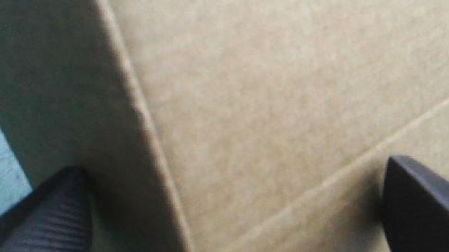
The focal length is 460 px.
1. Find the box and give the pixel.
<292, 41>
